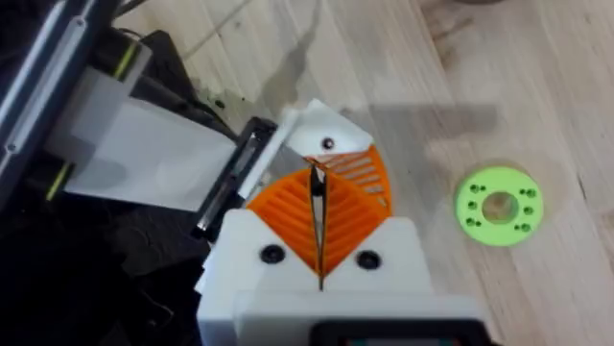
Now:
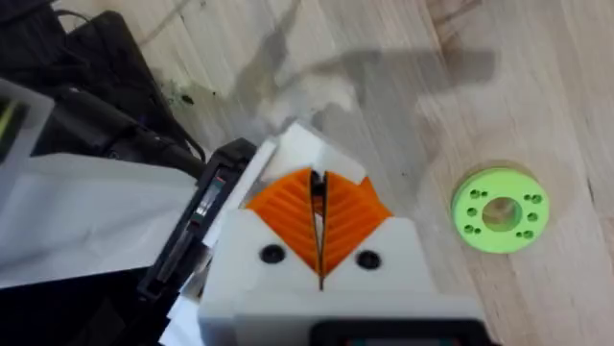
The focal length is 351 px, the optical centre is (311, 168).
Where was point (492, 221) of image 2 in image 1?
[491, 215]
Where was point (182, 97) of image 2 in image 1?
[216, 102]
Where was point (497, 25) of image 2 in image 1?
[488, 40]
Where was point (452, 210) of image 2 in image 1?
[454, 203]
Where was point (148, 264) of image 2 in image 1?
[193, 210]
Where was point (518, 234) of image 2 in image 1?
[516, 228]
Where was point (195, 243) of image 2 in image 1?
[231, 197]
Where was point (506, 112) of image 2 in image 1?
[499, 116]
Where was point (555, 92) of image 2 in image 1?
[543, 98]
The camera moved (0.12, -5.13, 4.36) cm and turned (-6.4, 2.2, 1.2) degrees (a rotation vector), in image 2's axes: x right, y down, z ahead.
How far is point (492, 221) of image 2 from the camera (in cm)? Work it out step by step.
Same point in image 1: (491, 215)
Lens distortion: small
Corrected for the turn = (491, 215) rotated by (6.4, -2.2, -1.2) degrees = (473, 171)
Disparity in y = 171 - 221 = -50 px
Pixels from centre = 171 - 168 = 3 px
Depth = (focal length * move down - pixels from centre * move ahead) / disparity = (351 * (-5.13) - 3 * 4.36) / (-50) = (-1800.63 - 13.08) / (-50) = -1813.71 / (-50) = 36.3 cm
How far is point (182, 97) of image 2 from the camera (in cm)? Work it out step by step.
Same point in image 1: (216, 102)
Lens distortion: small
Corrected for the turn = (216, 102) rotated by (6.4, -2.2, -1.2) degrees = (197, 62)
Disparity in y = 62 - 97 = -35 px
Pixels from centre = 62 - 168 = -106 px
Depth = (focal length * move down - pixels from centre * move ahead) / disparity = (351 * (-5.13) - (-106) * 4.36) / (-35) = (-1800.63 - (-462.16)) / (-35) = -1338.47 / (-35) = 38.2 cm
